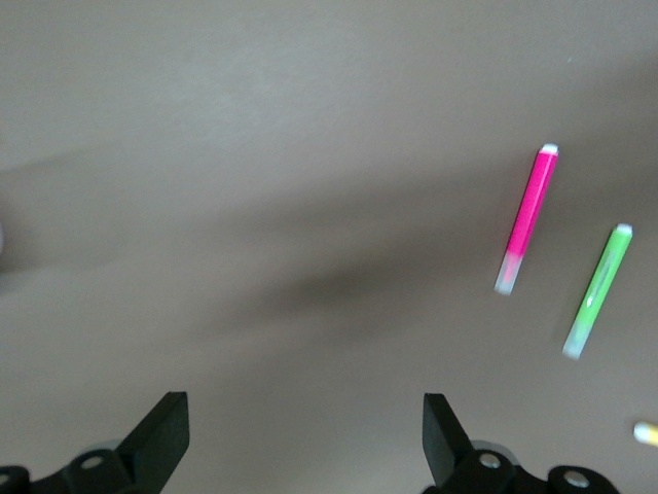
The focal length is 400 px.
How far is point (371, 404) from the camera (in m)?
0.385
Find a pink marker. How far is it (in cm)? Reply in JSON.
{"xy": [528, 218], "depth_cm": 33.4}
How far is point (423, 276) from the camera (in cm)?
35.3
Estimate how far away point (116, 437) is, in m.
0.373
